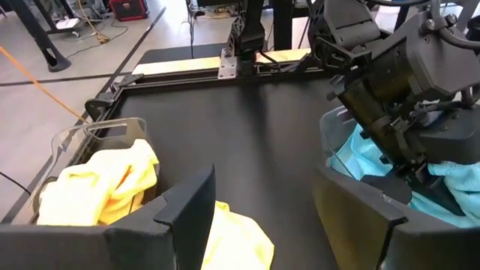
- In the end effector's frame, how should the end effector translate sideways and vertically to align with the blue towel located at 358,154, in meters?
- The sideways and vertical offset from the gripper's axis to the blue towel located at 358,154 is 0.168 m to the right and 0.096 m down.
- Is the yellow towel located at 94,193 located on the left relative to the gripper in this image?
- Yes.
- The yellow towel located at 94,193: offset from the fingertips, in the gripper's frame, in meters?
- You'd move 0.213 m to the left, 0.130 m down and 0.186 m forward.
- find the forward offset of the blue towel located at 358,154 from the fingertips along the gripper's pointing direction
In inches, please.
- About 9.7 in.
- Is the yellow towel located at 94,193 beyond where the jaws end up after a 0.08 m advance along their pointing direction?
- Yes.
